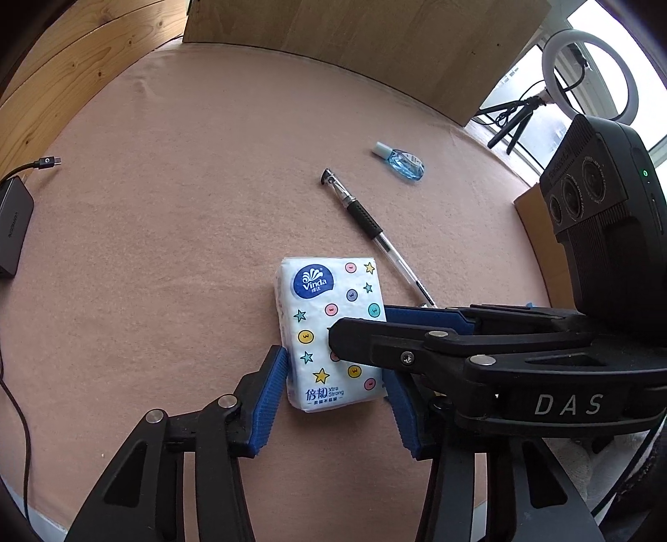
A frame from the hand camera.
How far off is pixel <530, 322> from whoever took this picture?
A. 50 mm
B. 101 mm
B.
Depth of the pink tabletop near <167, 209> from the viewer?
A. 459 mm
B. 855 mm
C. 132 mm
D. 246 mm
C.
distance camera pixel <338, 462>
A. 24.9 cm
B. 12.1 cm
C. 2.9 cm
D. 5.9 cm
B.
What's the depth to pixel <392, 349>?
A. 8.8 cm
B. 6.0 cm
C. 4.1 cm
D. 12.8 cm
A.
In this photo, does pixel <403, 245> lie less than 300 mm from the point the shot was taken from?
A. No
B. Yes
B.
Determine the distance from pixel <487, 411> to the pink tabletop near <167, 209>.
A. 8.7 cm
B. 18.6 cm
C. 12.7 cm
B.
